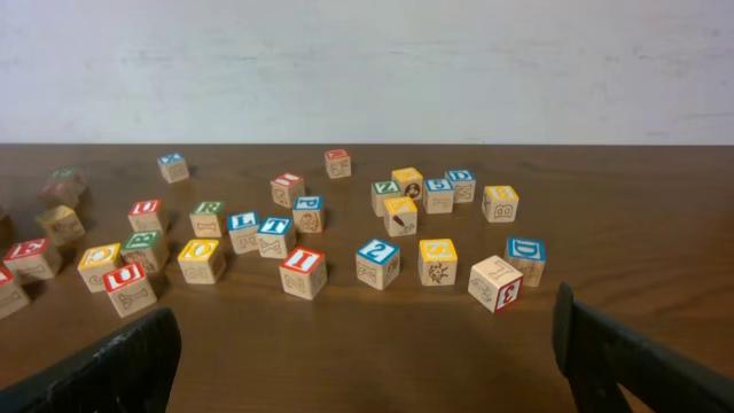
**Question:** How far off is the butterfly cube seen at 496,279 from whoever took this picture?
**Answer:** 29.6 cm or so.

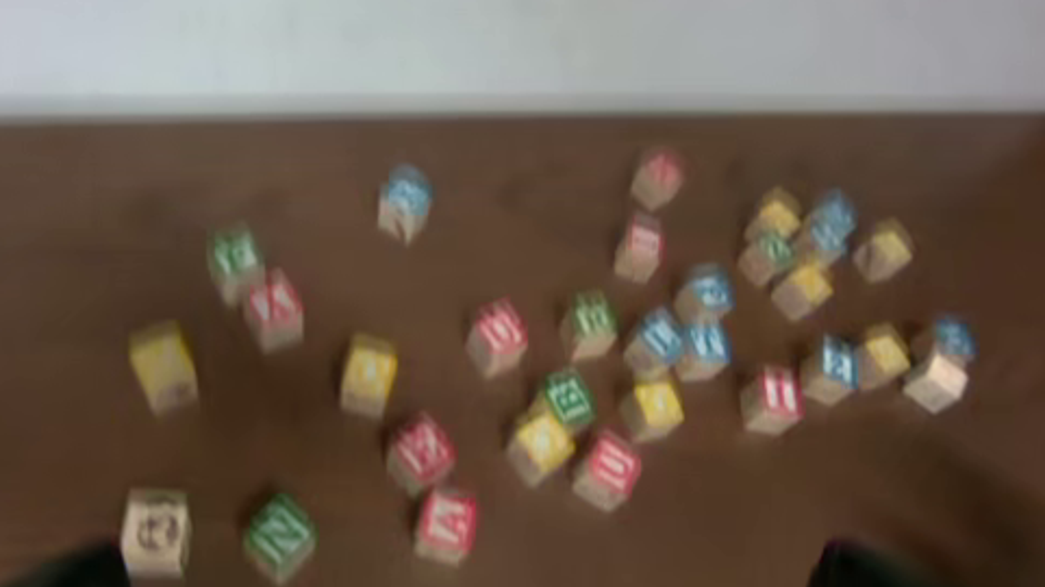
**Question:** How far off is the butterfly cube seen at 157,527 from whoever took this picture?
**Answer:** 37.8 cm or so.

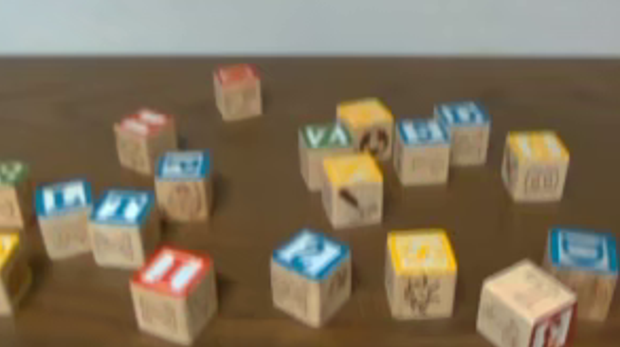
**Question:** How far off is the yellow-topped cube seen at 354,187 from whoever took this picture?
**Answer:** 38.3 cm or so.

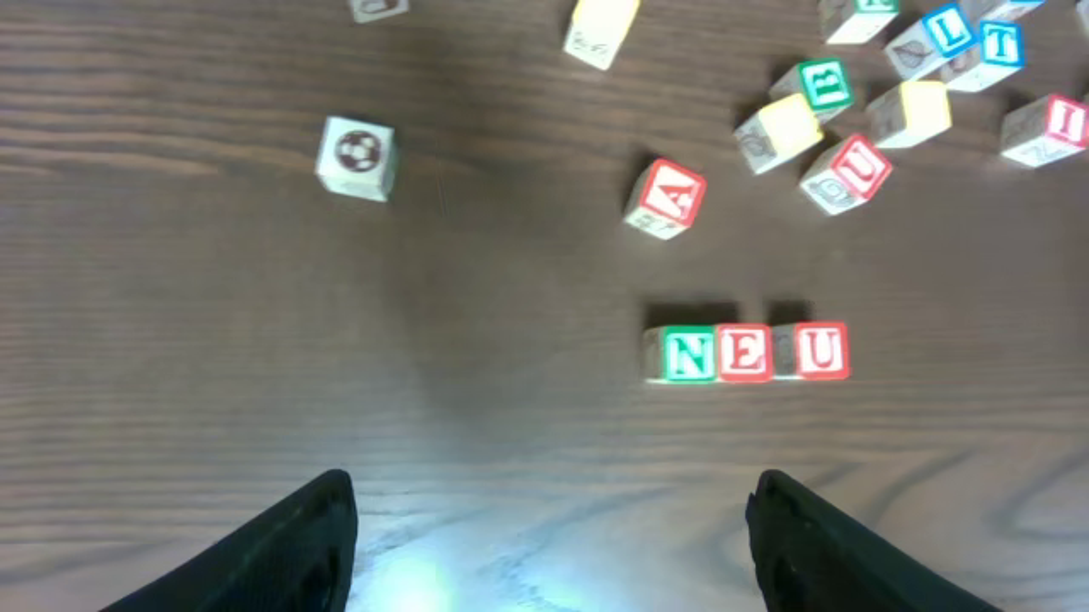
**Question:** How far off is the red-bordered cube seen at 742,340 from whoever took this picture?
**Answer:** 28.8 cm or so.

